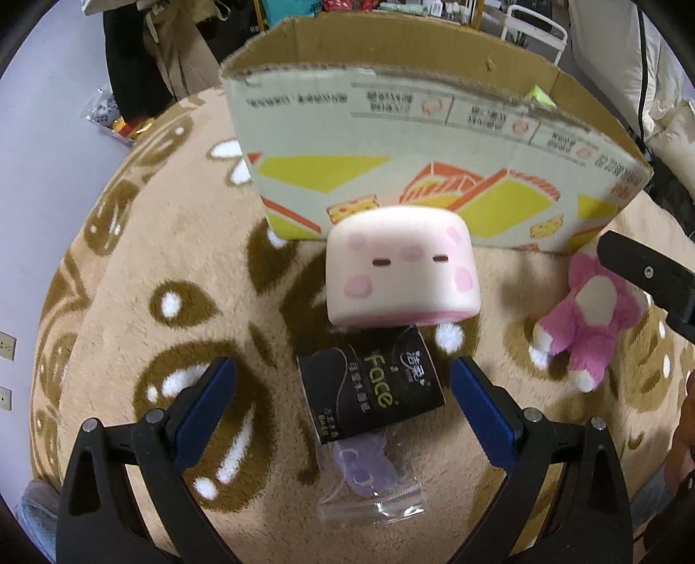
Need depth of pixel (454, 311) from the camera.
A) 0.224 metres B) 0.109 metres
B

Judging from the image, how far is pixel (167, 280) from pixel (454, 311)?
A) 0.182 metres B) 0.355 metres
A

depth of pixel (167, 280) relative to pixel (390, 375), how much more
A) 0.070 metres B) 0.121 metres C) 0.040 metres D) 0.023 metres
C

Determine the distance from pixel (515, 293) to pixel (391, 71).
A) 0.505 metres B) 0.341 metres C) 0.155 metres D) 0.230 metres
C

